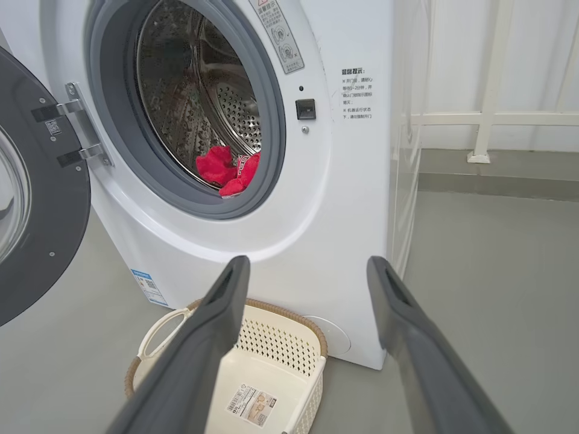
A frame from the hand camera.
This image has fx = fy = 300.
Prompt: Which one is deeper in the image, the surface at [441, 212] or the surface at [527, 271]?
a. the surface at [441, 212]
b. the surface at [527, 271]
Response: a

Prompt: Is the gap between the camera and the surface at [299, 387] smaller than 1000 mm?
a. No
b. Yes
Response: b

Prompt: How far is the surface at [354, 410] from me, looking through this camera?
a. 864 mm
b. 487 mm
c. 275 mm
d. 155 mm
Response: b

